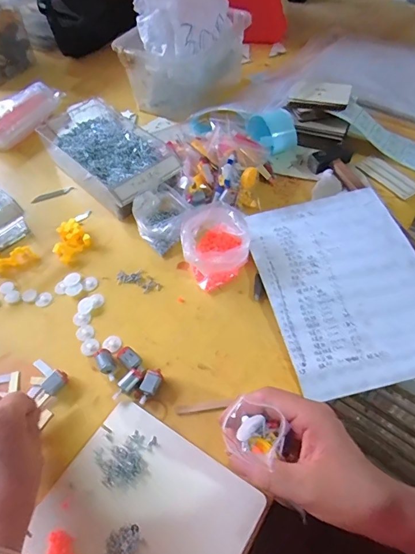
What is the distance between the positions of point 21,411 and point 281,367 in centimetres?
26.6

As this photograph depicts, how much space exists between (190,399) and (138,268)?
0.202 m

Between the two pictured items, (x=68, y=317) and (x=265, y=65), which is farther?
(x=265, y=65)

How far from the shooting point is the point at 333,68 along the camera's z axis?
2.776 feet

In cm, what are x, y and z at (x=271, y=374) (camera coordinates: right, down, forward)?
(7.2, 10.9, 43.9)

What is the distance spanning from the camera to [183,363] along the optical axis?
0.456 meters

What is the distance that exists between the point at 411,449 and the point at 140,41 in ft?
2.788

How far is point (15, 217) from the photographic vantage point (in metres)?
0.553

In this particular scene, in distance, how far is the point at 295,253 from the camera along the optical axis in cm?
52.5

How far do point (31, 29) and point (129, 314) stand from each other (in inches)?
34.80

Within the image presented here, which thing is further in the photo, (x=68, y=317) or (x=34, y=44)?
(x=34, y=44)

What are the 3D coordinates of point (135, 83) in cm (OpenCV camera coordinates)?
(-13.9, -37.1, 75.4)

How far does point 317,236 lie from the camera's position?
0.538m

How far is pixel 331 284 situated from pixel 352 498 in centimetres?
26.5

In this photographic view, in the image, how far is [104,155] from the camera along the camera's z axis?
0.646m

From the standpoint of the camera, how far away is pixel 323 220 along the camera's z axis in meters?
0.551

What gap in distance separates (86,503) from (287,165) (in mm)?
554

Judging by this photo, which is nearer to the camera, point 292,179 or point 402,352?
point 402,352

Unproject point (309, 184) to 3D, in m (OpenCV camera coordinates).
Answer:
(0.166, -0.149, 0.635)

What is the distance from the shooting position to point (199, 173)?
1.986ft

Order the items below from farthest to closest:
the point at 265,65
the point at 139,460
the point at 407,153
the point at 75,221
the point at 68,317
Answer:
the point at 265,65
the point at 407,153
the point at 75,221
the point at 68,317
the point at 139,460

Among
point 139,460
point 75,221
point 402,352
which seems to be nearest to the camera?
point 139,460

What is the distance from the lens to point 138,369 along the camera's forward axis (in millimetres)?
439
